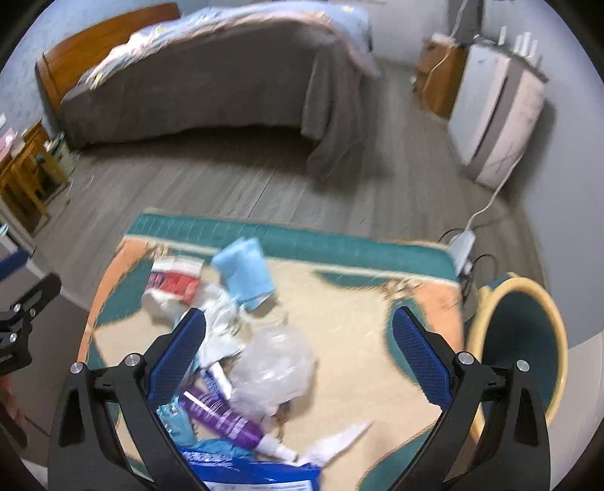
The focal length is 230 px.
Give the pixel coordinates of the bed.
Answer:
(211,75)

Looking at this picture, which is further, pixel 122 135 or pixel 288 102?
pixel 122 135

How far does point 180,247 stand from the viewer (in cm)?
29.0

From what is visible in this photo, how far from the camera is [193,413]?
0.566 feet

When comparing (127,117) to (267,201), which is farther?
(127,117)

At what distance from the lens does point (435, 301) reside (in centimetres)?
24.3

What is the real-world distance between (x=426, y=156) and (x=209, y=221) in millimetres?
892

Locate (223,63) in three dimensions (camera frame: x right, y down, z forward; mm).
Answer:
(-230, -559, 513)

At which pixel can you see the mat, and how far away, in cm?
[339, 302], 25.3 cm

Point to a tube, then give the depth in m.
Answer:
[222, 415], 0.167 m

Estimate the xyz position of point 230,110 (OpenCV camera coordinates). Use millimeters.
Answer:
(-225, -448, 639)

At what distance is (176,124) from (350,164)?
2.281ft

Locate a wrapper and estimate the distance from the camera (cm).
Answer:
[173, 281], 24.1 cm

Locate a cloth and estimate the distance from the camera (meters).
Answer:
(245,270), 0.244 meters

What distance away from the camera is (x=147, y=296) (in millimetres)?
219

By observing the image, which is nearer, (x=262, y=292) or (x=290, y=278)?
(x=262, y=292)

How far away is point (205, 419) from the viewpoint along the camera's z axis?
6.44 inches

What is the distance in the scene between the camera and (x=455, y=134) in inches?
32.36

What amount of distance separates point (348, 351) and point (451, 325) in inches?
5.24

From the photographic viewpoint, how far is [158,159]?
81.7 cm

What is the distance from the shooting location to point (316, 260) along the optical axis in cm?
27.6

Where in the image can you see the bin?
(521, 340)

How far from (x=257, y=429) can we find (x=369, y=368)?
0.129 metres
